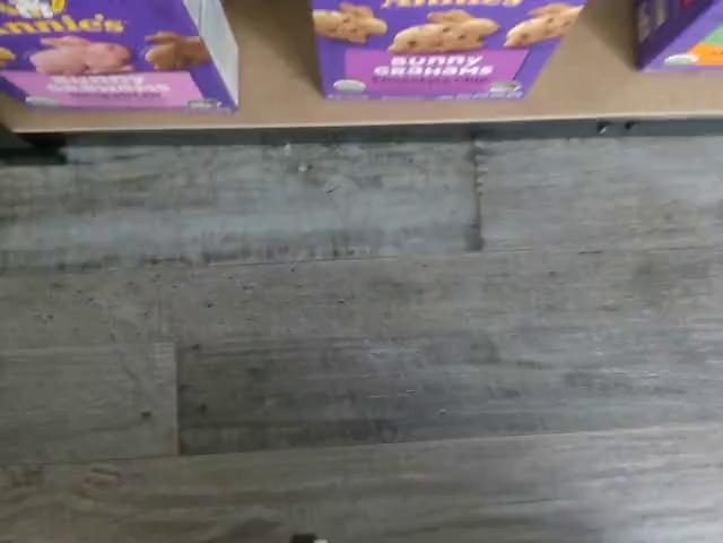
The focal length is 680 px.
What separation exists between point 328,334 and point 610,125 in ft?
0.852

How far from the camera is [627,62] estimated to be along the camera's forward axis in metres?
0.477

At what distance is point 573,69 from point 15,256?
436 mm

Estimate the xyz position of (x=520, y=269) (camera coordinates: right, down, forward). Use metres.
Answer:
(0.116, -0.011, 0.532)

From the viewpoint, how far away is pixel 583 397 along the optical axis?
52.2 centimetres

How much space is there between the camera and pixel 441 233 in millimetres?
534

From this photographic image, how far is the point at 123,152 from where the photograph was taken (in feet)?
1.765

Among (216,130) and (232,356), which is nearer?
(216,130)

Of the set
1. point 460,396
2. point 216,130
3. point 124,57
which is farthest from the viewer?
point 460,396

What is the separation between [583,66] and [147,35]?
294 mm

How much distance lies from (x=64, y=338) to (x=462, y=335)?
0.304 m

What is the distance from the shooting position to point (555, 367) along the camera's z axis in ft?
1.719

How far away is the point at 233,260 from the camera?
0.529 metres

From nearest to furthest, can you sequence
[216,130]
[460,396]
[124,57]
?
[124,57] < [216,130] < [460,396]

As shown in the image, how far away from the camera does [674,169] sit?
0.543 meters

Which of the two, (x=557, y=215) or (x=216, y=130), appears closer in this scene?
(x=216, y=130)

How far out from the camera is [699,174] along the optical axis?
543 millimetres

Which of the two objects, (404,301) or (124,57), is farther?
(404,301)

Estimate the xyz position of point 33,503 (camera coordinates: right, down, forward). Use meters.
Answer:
(-0.252, 0.164, 0.510)

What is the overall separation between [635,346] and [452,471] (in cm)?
17.0

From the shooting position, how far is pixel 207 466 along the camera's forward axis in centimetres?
51.4

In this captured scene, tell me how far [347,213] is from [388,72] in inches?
5.45

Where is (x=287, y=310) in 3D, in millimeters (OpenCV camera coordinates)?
(-65, 21, 525)
